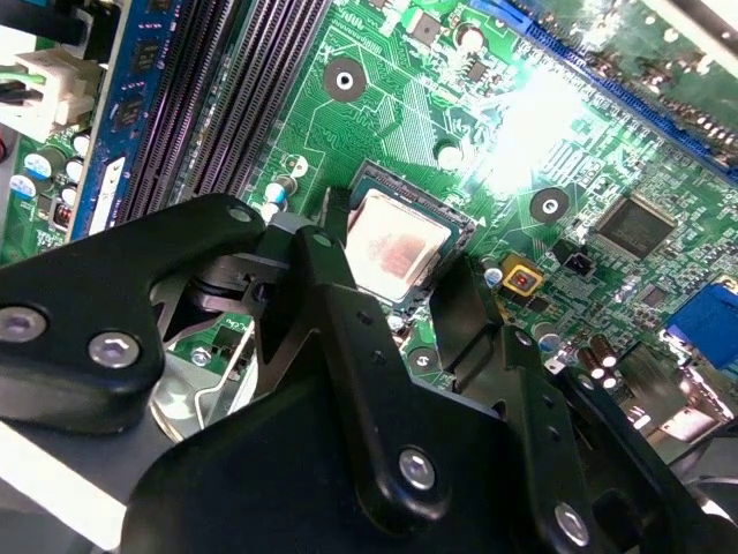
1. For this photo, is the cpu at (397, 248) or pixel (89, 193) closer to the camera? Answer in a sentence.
In the depth comparison of the cpu at (397, 248) and pixel (89, 193), the closer one is pixel (89, 193).
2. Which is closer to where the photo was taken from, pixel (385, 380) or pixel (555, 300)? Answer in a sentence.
Out of pixel (385, 380) and pixel (555, 300), closest to the camera is pixel (385, 380).
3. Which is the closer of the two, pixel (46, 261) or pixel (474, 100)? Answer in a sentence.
Depth-wise, of pixel (46, 261) and pixel (474, 100), the nearer is pixel (46, 261).
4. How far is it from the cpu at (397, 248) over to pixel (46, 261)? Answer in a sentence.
Taking depth into account, the cpu at (397, 248) and pixel (46, 261) are 99 mm apart.
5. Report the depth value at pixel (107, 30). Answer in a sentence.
From the lens, pixel (107, 30) is about 109 mm away.
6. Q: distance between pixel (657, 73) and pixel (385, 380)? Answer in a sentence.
The actual distance between pixel (657, 73) and pixel (385, 380) is close to 74 mm.
